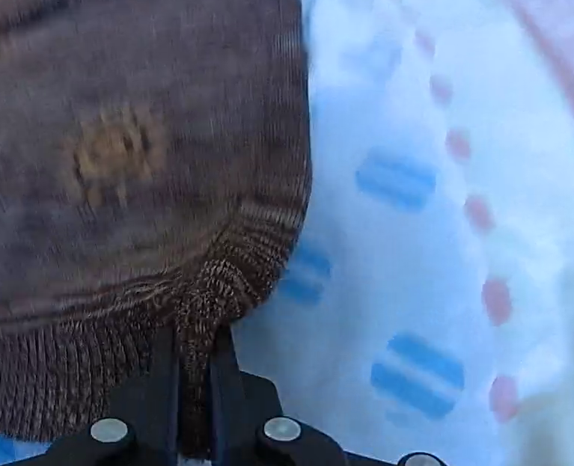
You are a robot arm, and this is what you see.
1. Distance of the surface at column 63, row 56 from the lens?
The surface at column 63, row 56 sits about 10.2 inches away.
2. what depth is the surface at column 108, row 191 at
7.2 inches, roughly.
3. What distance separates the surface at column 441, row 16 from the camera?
It's about 9.2 inches away.
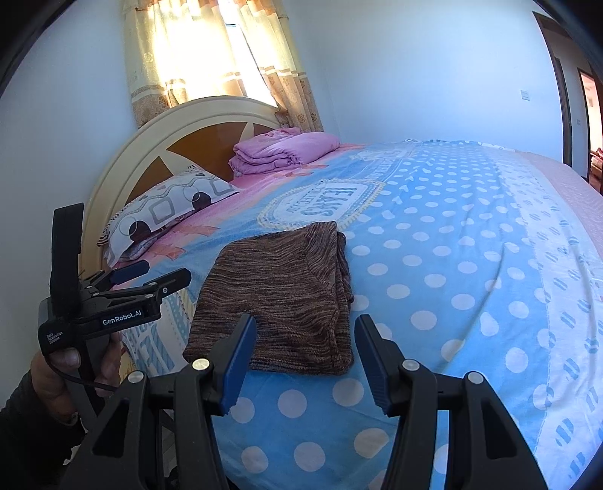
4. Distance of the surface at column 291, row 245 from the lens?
The surface at column 291, row 245 sits about 14.2 inches away.
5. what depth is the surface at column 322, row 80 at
75.1 inches, roughly.
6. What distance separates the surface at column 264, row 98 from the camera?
It's about 51.7 inches away.
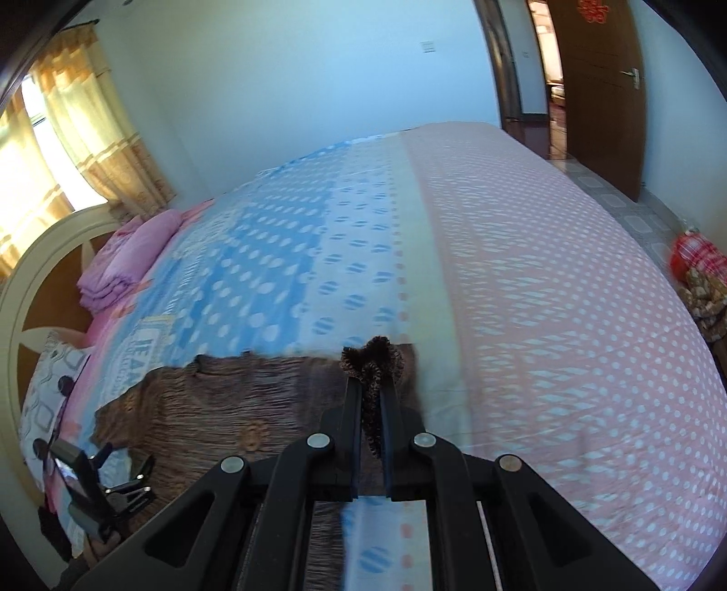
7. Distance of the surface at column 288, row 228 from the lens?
The surface at column 288, row 228 sits about 26.0 inches away.
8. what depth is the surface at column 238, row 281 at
22.8 inches, roughly.
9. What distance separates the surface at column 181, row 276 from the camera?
It's about 28.1 inches away.
